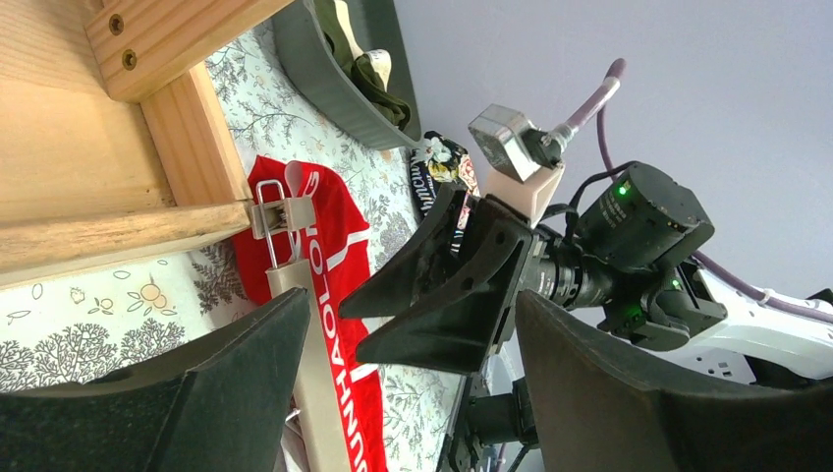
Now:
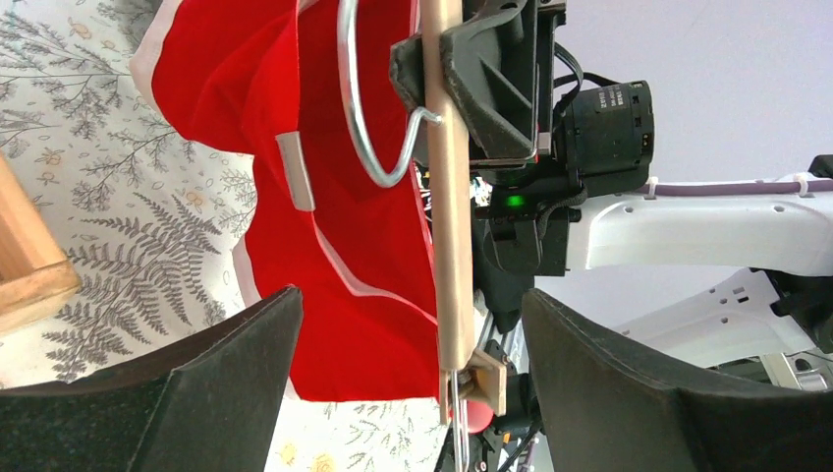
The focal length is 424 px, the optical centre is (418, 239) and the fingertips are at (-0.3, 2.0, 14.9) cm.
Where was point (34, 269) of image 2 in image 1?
[236, 200]
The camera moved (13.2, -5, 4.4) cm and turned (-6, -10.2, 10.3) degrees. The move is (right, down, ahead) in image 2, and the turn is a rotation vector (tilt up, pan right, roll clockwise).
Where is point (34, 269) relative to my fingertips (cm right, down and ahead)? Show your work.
Match in image 1: (236, 200)
Lens distortion: small
Corrected for the turn = (236, 200) rotated by (6, 10.2, -10.3) degrees = (310, 184)
Shift in x = 310 - 34 = 276 px
Pixels from centre = 310 - 418 = -108 px
Depth = (focal length * move right - pixels from centre * move ahead) / shift = (424 * 13.2 - (-108) * 4.4) / 276 = (5596.8 - (-475.2)) / 276 = 6072 / 276 = 22.0 cm
Right of the camera ≈ -20.2 cm
Down from the camera ≈ 1.6 cm
Offset = (right, down, depth) - fingertips = (-20.2, 1.6, 22.0) - (-0.3, 2.0, 14.9) = (-19.9, -0.4, 7.1) cm
If I closed now, would that point be between the fingertips? no
